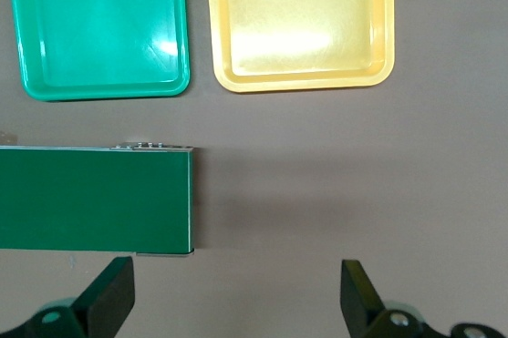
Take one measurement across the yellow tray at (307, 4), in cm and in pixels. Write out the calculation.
True span ~ 26.7 cm
Opposite edges: (210, 6), (393, 4)
Span in the image = sqrt((393 - 210)**2 + (6 - 4)**2) = 183 px
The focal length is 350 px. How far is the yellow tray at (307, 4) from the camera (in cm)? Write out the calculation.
Depth = focal length * true span / span in the image = 350 * 26.7 / 183 = 51.1 cm
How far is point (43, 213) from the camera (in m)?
0.500
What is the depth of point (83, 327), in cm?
11.1
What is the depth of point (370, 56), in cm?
53.9
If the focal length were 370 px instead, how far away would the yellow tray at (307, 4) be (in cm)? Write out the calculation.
Depth = focal length * true span / span in the image = 370 * 26.7 / 183 = 54.0 cm
